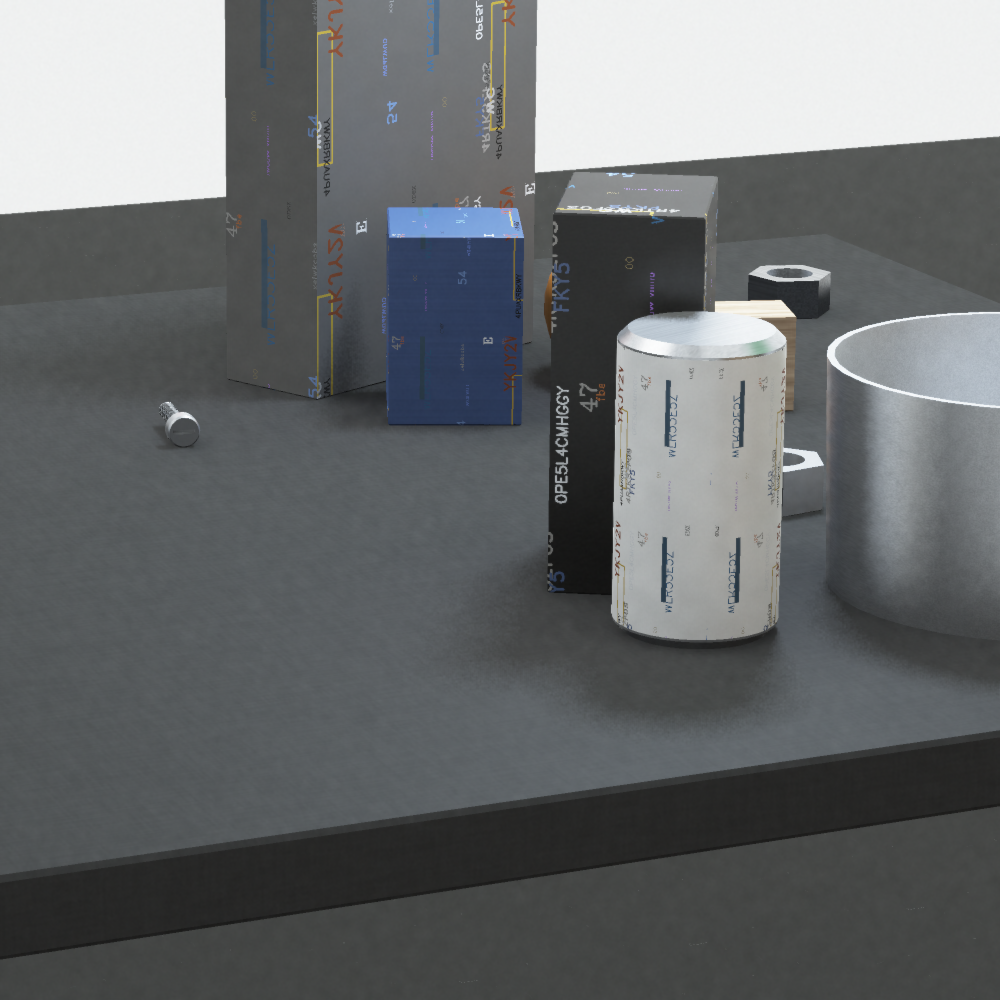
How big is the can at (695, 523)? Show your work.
Actual span ≈ 13.2 cm
Edge pixels: (692, 648), (702, 312)
Apparent span = √((702 - 692)² + (648 - 312)²) = 336 px
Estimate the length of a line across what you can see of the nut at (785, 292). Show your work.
Actual span ≈ 4.2 cm
Edge pixels: (748, 292), (829, 292)
Apparent span = 829 - 748 = 81 px
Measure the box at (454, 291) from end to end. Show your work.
Actual span ≈ 10.6 cm
Edge pixels: (453, 424), (455, 208)
Apparent span = √((455 - 453)² + (424 - 208)²) = 216 px
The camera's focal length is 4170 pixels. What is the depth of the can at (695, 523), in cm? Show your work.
Depth = focal length · actual span / apparent span = 4170 · 13.2 / 336 = 163.8 cm
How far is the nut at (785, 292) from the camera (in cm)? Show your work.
Depth = focal length · actual span / apparent span = 4170 · 4.2 / 81 = 216.2 cm
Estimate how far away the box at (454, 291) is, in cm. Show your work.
Depth = focal length · actual span / apparent span = 4170 · 10.6 / 216 = 204.6 cm
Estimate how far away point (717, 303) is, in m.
2.004
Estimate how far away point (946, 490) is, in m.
1.638
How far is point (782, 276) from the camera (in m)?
2.206
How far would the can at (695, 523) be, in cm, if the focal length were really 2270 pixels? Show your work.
Depth = focal length · actual span / apparent span = 2270 · 13.2 / 336 = 89.2 cm
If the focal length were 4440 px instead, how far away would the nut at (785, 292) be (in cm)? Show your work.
Depth = focal length · actual span / apparent span = 4440 · 4.2 / 81 = 230.2 cm
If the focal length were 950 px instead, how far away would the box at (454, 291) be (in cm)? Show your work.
Depth = focal length · actual span / apparent span = 950 · 10.6 / 216 = 46.6 cm
